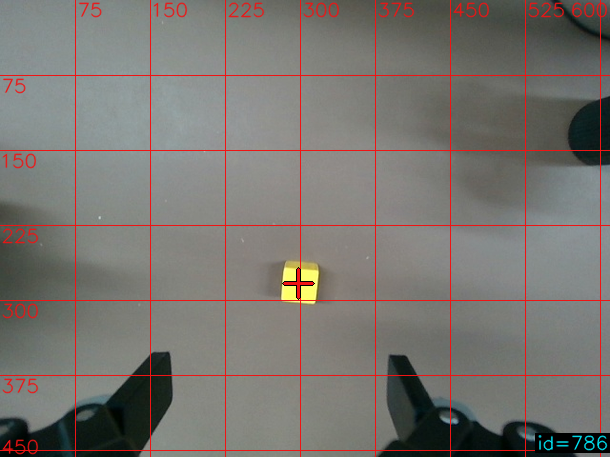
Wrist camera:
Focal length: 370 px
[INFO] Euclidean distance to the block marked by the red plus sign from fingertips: 14.2 inches
